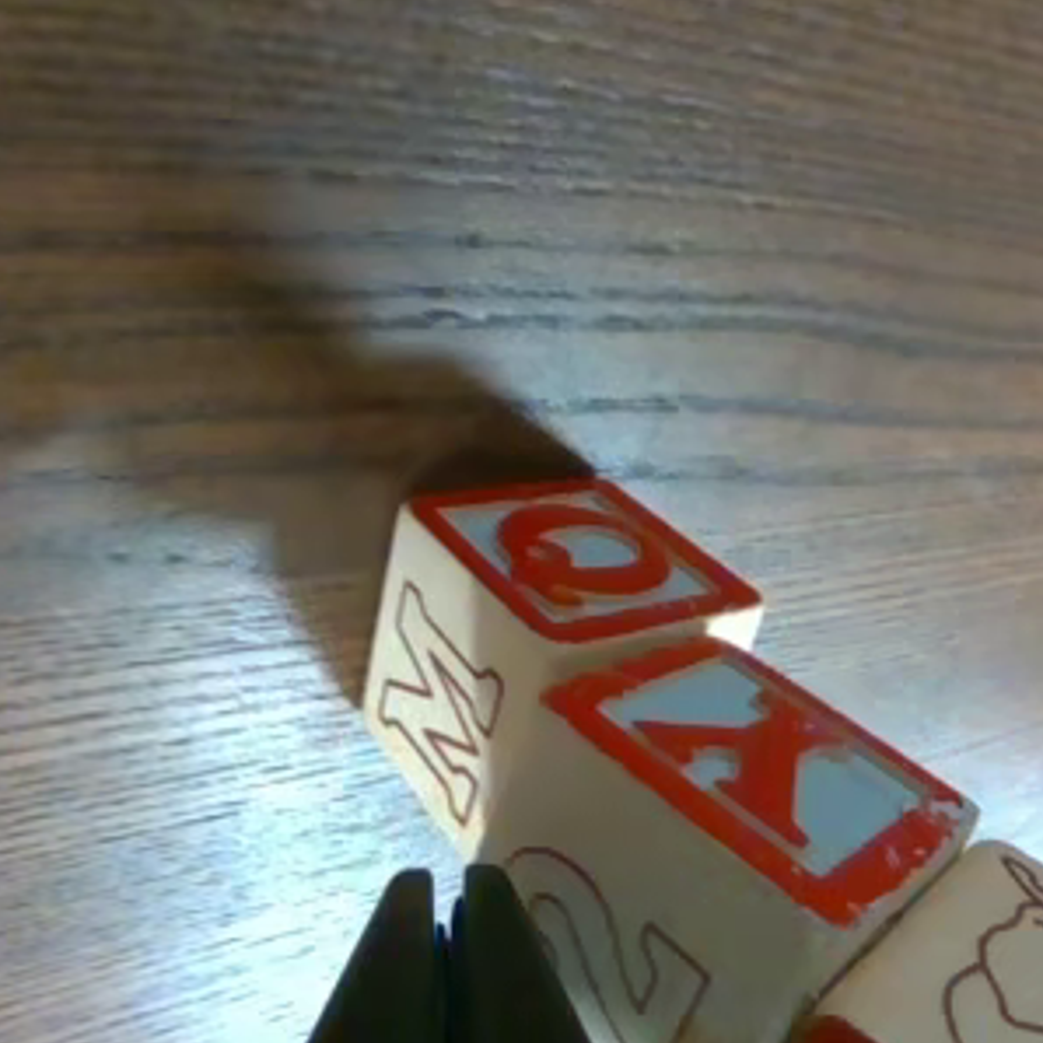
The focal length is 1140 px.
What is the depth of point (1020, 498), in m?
0.202
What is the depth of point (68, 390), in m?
0.099
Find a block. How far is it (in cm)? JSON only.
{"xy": [544, 579], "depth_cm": 11.4}
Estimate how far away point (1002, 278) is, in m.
0.166
